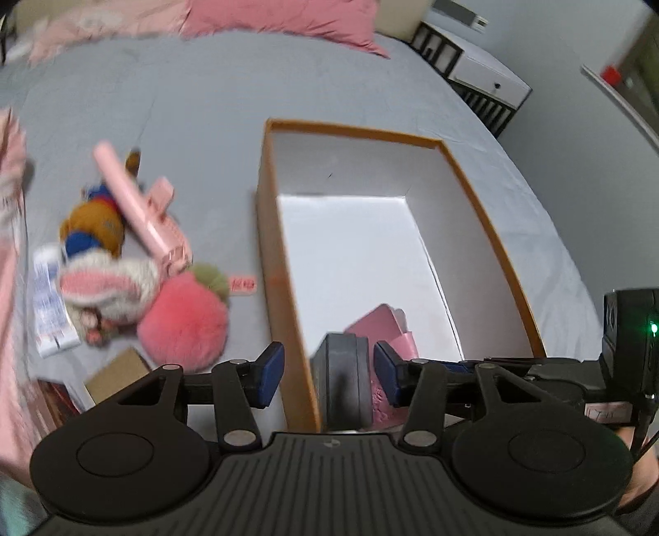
Input: From the camera's point of view, is point <244, 431> more than 0.048 metres away?
Output: Yes.
Input: How far does the camera sit from point <438, 248>?
Output: 0.375 metres.
Input: Which is closer to where the photo was taken from, point <347, 32> or point <343, 243>?
Output: Point <343, 243>.
Input: Please report the distance between the lens and point <226, 185>.
Output: 0.371 metres.
Input: For this image, determine the depth of point <221, 81>.
Output: 0.503 metres.
Input: What distance is point <247, 449> from the camera at?
Output: 0.058 metres.
